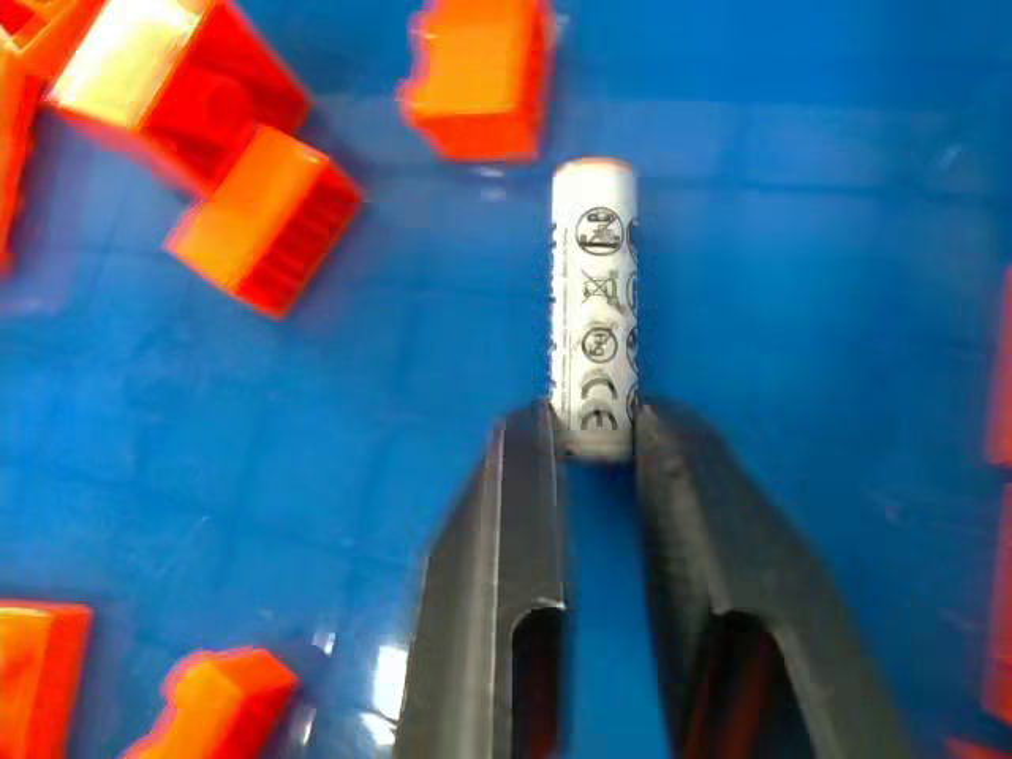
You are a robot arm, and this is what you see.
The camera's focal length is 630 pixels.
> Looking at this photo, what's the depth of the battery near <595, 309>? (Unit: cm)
9.7
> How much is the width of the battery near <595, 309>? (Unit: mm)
13
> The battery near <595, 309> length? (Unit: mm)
48
